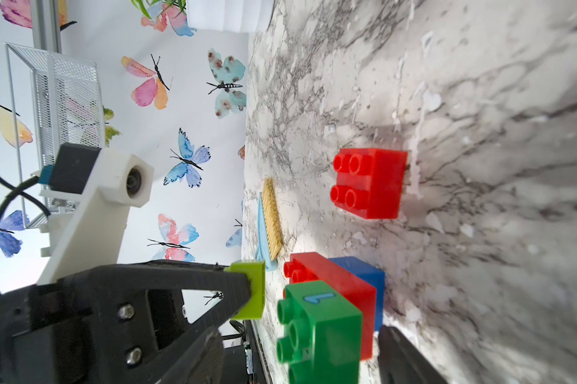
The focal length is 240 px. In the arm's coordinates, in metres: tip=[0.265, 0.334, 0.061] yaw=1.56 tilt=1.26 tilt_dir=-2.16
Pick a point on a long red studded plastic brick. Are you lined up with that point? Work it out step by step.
Long red studded plastic brick: at (308, 267)
Spot straight below the gripper: (296, 342)
Error right in the image ≈ -0.030 m, ignoring height (the point only appears right of the landing spot because of the viewpoint)
Error up in the image ≈ 0.023 m
Image right, in the arm's axes = (cos(yaw), sin(yaw)) = (cos(1.56), sin(1.56)) = (0.011, 1.000)
Image up, in the arm's axes = (-sin(yaw), cos(yaw)) = (-1.000, 0.011)
Move = error right × image right + error up × image up = -0.030 × (0.011, 1.000) + 0.023 × (-1.000, 0.011) = (-0.023, -0.030) m
Goal = tip + move = (0.265, 0.334) + (-0.023, -0.030) = (0.242, 0.304) m
Length of the move = √((-0.023)² + (-0.030)²) = 0.038 m
Lined up (within 0.02 m)? 0.038 ≥ 0.02, so no
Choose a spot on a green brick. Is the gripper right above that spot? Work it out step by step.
Green brick: at (319, 344)
Spot straight below the gripper: (296, 342)
Error right in the image ≈ 0.017 m
Error up in the image ≈ 0.006 m
Image right, in the arm's axes = (cos(yaw), sin(yaw)) = (cos(1.56), sin(1.56)) = (0.011, 1.000)
Image up, in the arm's axes = (-sin(yaw), cos(yaw)) = (-1.000, 0.011)
Move = error right × image right + error up × image up = 0.017 × (0.011, 1.000) + 0.006 × (-1.000, 0.011) = (-0.006, 0.017) m
Goal = tip + move = (0.265, 0.334) + (-0.006, 0.017) = (0.259, 0.351) m
Length of the move = √((-0.006)² + 0.017²) = 0.018 m
Lined up (within 0.02 m)? 0.018 < 0.02, so yes
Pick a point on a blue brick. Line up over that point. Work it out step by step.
Blue brick: at (352, 264)
Spot straight below the gripper: (296, 342)
Error right in the image ≈ -0.027 m, ignoring height (the point only appears right of the landing spot because of the viewpoint)
Error up in the image ≈ 0.024 m
Image right, in the arm's axes = (cos(yaw), sin(yaw)) = (cos(1.56), sin(1.56)) = (0.011, 1.000)
Image up, in the arm's axes = (-sin(yaw), cos(yaw)) = (-1.000, 0.011)
Move = error right × image right + error up × image up = -0.027 × (0.011, 1.000) + 0.024 × (-1.000, 0.011) = (-0.024, -0.027) m
Goal = tip + move = (0.265, 0.334) + (-0.024, -0.027) = (0.241, 0.307) m
Length of the move = √((-0.024)² + (-0.027)²) = 0.036 m
Lined up before moving (within 0.02 m)? 0.036 ≥ 0.02, so no
